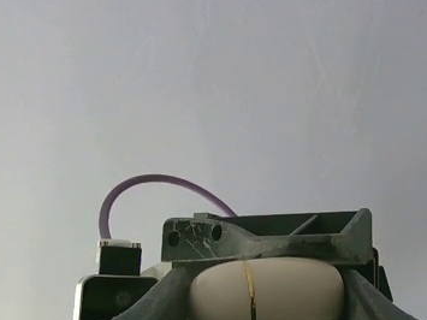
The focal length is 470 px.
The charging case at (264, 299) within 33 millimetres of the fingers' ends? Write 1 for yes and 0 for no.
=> 1
